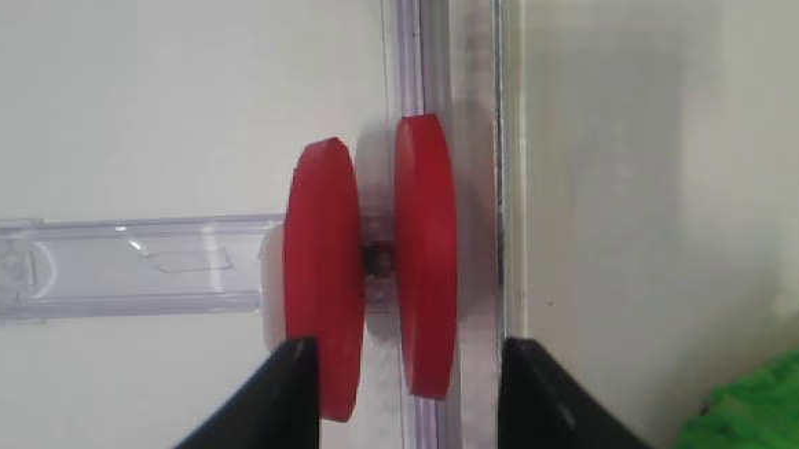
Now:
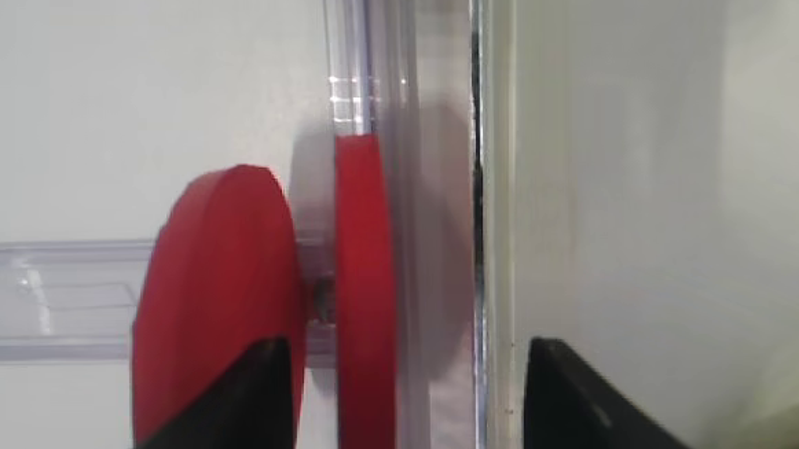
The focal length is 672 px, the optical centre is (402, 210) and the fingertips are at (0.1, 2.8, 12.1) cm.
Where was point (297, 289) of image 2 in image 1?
[360, 251]
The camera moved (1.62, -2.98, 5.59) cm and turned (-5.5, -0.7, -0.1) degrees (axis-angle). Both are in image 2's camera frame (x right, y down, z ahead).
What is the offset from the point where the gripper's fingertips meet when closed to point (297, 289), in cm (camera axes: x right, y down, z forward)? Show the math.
Same point in image 1: (360, 251)
Lens distortion: small
Corrected for the turn = (360, 251) rotated by (5.5, 0.7, 0.1) degrees = (368, 186)
Disparity in y = 186 - 289 = -103 px
Pixels from centre = 186 - 210 = -24 px
Depth = (focal length × move down - pixels from centre × move ahead) / disparity = (672 × (-2.98) - (-24) × 5.59) / (-103) = (-2002.56 - (-134.16)) / (-103) = -1868.4 / (-103) = 18.1 cm
Right of the camera = (x - centre x) × depth / focal length = (297 - 402) × 18.1 / 672 = -2.8 cm
Down from the camera = (y - centre y) × depth / focal length = (289 - 210) × 18.1 / 672 = 2.1 cm
Offset = (right, down, depth) - fingertips = (-2.8, 2.1, 18.1) - (0.1, 2.8, 12.1) = (-2.9, -0.7, 6.0) cm
Between the fingers? no
